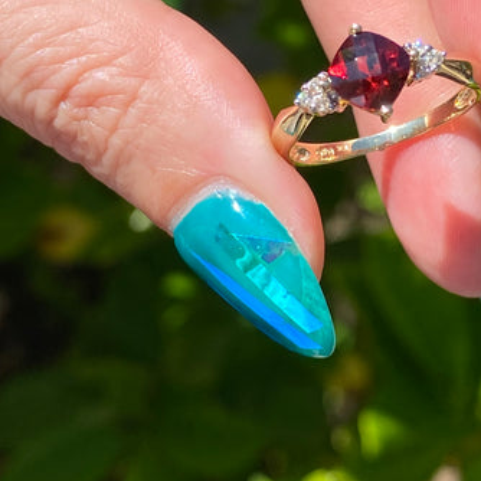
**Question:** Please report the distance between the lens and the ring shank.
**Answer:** 14.7 cm.

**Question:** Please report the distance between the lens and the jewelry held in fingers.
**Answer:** 14.9 cm.

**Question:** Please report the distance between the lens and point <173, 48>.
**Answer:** 13.9 cm.

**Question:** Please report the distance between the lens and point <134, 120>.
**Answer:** 13.9 cm.

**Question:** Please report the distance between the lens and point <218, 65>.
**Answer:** 13.9 cm.

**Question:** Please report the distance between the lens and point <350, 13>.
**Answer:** 16.7 cm.

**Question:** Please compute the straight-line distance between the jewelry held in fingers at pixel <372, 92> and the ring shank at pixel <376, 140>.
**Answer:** 0.5 cm.

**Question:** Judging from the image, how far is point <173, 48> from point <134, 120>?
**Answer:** 0.7 cm.

